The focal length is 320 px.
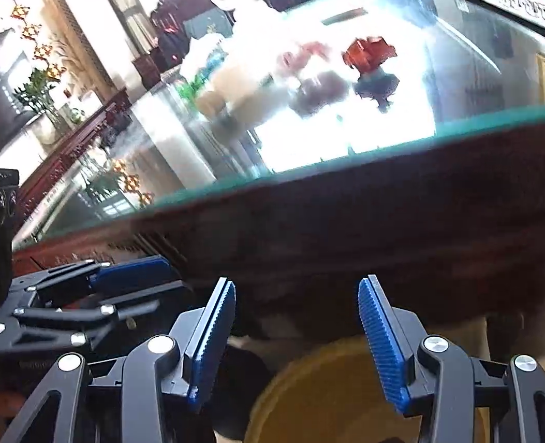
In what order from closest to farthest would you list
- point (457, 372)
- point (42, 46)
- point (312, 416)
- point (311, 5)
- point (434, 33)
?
1. point (457, 372)
2. point (434, 33)
3. point (312, 416)
4. point (311, 5)
5. point (42, 46)

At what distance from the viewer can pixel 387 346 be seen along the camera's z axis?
0.269 ft

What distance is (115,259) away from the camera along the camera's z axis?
1.349 ft

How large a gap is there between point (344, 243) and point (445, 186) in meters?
0.10

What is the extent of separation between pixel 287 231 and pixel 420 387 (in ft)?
0.70

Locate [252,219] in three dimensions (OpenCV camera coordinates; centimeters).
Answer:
(-1.7, -0.1, 26.9)

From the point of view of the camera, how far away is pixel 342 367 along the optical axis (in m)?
0.37

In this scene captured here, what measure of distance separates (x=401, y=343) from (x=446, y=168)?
15.4 centimetres

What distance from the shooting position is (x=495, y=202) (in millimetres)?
211

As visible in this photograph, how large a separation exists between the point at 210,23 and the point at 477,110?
2487 millimetres

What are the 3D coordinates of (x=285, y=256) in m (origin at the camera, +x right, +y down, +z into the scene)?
(0.013, 0.034, 0.304)

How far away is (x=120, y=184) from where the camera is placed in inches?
15.09

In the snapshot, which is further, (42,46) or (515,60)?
(42,46)

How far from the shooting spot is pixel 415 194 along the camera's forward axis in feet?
0.72

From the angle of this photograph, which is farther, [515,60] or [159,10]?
[159,10]

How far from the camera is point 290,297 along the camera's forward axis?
348mm

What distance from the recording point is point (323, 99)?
0.933 ft

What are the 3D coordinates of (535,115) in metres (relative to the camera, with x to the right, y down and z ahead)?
(0.169, -0.066, 0.144)

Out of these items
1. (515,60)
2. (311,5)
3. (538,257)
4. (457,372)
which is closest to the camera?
(457,372)

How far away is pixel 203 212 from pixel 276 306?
0.16m

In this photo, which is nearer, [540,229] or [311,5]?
[540,229]

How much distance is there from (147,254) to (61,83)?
2.66m

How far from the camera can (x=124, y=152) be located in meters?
0.51
